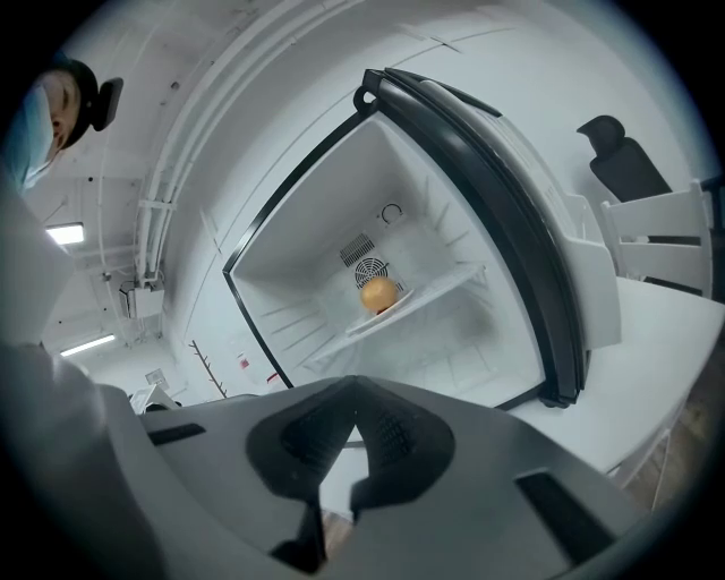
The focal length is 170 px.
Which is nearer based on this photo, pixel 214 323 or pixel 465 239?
pixel 465 239

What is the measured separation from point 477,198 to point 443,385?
0.295m

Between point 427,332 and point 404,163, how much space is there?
13.52 inches

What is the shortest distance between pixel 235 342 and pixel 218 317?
0.407 meters

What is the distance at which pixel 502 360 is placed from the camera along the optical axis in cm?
22.1

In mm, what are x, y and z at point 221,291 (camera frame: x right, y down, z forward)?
(-1323, -1, 1370)

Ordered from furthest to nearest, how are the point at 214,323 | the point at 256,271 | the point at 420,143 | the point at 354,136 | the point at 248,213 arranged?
the point at 214,323 → the point at 248,213 → the point at 256,271 → the point at 354,136 → the point at 420,143

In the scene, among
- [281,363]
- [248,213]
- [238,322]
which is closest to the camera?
[281,363]

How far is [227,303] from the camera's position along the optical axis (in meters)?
1.330

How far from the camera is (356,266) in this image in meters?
0.415

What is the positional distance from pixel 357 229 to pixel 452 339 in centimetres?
34.4

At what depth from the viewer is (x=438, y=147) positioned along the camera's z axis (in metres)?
0.125

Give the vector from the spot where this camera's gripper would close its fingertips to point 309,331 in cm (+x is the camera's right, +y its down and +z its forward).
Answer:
(-11.1, 3.9, 27.7)

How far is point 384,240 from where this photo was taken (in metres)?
0.382

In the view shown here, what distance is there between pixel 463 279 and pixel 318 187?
0.783ft

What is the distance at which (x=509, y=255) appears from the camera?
0.431 feet

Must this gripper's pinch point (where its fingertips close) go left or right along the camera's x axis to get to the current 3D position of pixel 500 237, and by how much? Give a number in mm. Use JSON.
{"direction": "right", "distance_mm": 138}

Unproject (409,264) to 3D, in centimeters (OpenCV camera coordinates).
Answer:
(10.9, -6.1, 37.3)

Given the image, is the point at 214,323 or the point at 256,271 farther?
the point at 214,323

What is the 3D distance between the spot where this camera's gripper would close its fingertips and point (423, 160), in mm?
214

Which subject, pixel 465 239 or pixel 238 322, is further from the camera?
pixel 238 322

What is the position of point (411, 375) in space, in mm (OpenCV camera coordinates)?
(118, 195, 366)

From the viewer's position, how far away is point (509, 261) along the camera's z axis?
0.136 m

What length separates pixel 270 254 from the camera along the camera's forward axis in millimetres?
312

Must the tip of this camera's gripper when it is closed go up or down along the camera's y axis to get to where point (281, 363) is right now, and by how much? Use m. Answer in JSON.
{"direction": "down", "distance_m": 0.077}

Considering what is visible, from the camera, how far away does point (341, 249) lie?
41.9cm

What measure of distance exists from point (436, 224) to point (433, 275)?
4.72 inches
